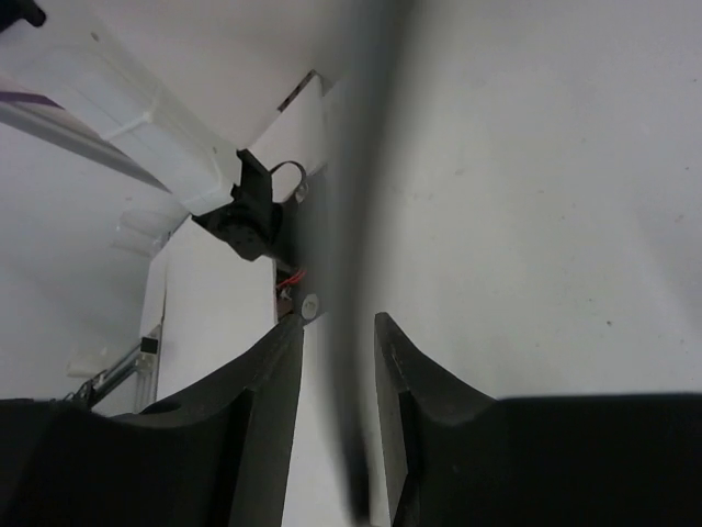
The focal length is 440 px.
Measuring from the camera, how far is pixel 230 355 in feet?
1.958

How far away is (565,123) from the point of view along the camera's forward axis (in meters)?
0.324

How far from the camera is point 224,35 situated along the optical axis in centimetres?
61.1

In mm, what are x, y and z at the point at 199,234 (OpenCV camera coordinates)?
(-298, -63, 836)

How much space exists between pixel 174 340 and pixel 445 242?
1.889 feet

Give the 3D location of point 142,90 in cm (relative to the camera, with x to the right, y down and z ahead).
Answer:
(-16.0, -13.3, 32.4)

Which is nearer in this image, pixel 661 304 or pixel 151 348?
pixel 661 304

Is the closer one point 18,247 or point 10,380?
point 18,247

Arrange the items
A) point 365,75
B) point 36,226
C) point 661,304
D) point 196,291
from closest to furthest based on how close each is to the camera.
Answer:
point 661,304, point 365,75, point 196,291, point 36,226

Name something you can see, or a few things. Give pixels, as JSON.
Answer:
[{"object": "blurred cable", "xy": [357, 220]}]

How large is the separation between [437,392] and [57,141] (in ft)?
2.941

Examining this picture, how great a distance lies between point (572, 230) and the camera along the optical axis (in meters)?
0.295

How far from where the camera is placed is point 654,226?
258 millimetres

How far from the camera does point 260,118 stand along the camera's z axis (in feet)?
2.410

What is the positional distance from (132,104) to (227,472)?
332 millimetres

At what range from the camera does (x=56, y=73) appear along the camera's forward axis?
29.1 centimetres

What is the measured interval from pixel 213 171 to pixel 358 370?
22.3 cm

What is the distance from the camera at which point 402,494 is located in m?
0.066
